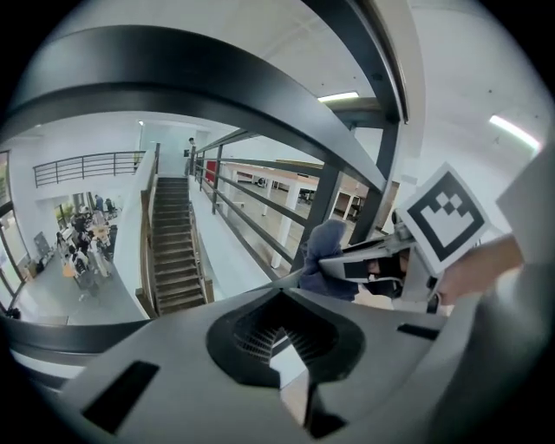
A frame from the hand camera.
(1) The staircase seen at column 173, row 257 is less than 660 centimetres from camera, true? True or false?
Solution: True.
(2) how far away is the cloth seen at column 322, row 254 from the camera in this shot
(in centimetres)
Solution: 18.5
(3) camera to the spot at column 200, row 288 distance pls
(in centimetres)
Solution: 304.7
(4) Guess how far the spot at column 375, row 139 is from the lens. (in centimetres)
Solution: 293.2
